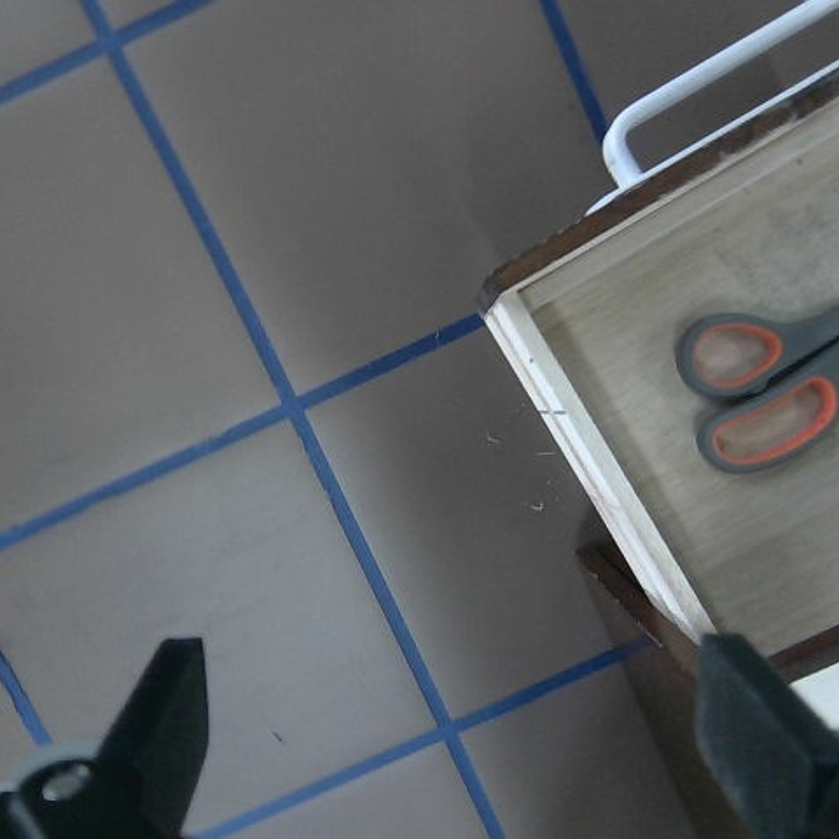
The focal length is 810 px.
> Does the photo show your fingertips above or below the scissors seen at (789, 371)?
below
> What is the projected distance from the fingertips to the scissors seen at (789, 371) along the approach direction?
23.0 centimetres
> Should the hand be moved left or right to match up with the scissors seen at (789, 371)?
right
